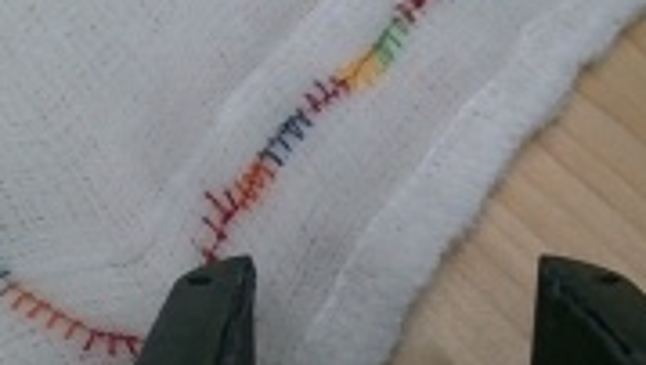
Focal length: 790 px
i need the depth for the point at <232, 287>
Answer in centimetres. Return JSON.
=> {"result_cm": 8.7}
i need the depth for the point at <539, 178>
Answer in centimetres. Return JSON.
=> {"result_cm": 13.4}
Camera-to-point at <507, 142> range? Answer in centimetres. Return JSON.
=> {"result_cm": 13.6}
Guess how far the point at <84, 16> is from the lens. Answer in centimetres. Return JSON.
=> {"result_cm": 13.6}
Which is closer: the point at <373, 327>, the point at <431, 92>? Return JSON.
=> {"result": "point at <373, 327>"}
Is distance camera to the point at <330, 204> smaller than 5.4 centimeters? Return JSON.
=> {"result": false}
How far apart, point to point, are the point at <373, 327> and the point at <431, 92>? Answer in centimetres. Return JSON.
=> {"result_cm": 4.5}
